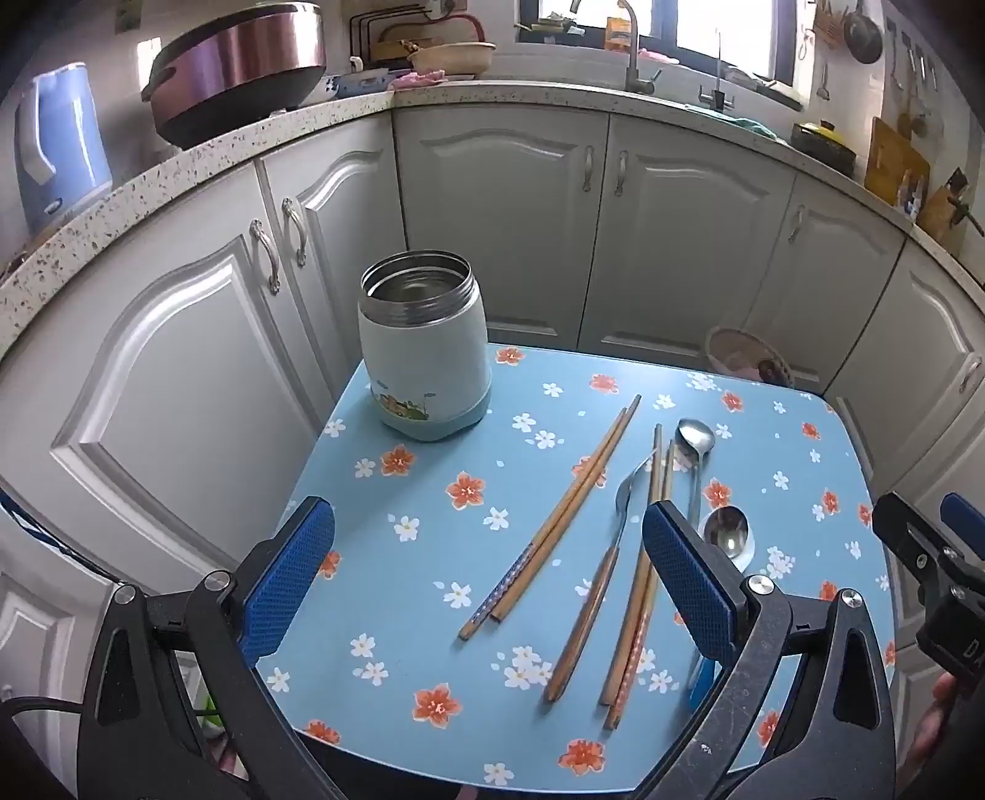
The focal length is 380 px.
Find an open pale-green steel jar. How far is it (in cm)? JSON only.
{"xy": [425, 345], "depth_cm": 25.0}
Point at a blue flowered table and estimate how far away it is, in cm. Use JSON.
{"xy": [431, 554], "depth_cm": 25.2}
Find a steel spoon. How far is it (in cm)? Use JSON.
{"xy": [696, 444], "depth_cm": 30.3}
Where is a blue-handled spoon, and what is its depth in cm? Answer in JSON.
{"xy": [727, 536], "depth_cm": 22.9}
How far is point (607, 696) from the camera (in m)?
0.174
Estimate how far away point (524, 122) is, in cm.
61.5
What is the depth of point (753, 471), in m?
0.287
